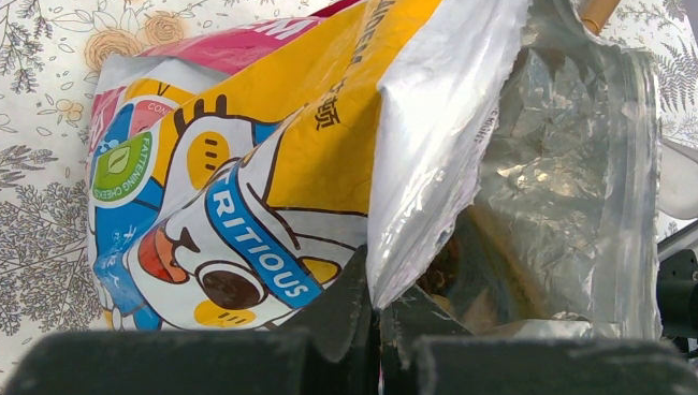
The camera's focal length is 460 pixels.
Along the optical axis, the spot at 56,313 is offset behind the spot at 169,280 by 4.9 inches.
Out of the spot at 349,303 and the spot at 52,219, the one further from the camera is the spot at 52,219.
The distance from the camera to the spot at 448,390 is 1.2 inches.
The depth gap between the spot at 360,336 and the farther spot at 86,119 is 10.5 inches.
